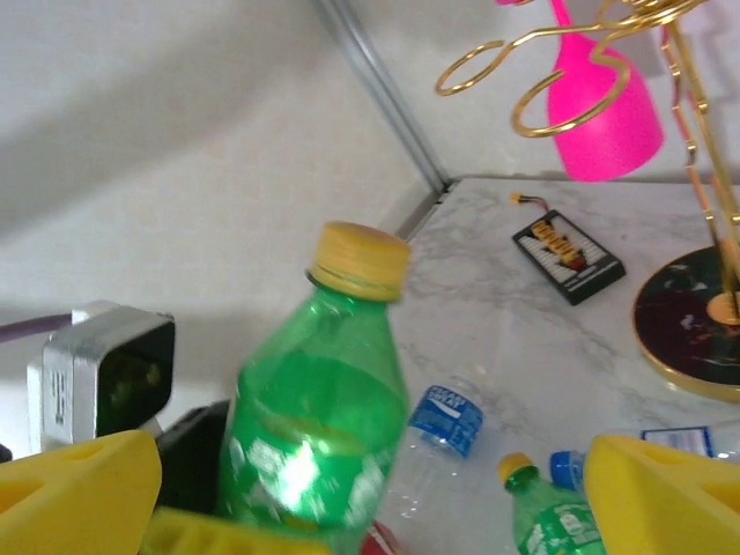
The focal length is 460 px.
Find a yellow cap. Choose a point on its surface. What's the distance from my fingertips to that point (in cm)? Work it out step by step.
Where the fingertips would meet: pixel (372, 456), depth ≈ 9.3 cm
Yellow cap: pixel (361, 263), depth ≈ 13.9 cm
Ahead = object depth - fingertip depth = 13.9 - 9.3 = 4.6 cm
Right of the fingertips ≈ -0.3 cm
Down from the fingertips ≈ -4.2 cm
Total distance = sqrt(ahead^2 + right^2 + down^2) = sqrt(4.6^2 + (-0.3)^2 + (-4.2)^2) = 6.2 cm
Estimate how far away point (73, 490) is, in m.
0.068
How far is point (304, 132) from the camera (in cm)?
70.9
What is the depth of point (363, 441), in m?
0.137
